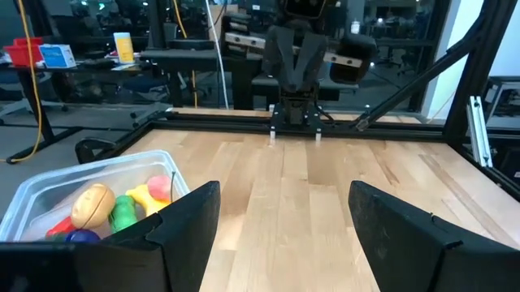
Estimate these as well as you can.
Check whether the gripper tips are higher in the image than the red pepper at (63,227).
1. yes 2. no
1.
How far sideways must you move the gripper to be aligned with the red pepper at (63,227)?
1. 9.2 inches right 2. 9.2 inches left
2.
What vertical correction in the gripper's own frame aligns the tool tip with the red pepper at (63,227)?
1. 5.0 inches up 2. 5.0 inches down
2.
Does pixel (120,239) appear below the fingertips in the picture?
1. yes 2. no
1.
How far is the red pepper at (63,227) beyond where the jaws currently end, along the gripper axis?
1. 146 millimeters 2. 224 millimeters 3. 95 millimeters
1.
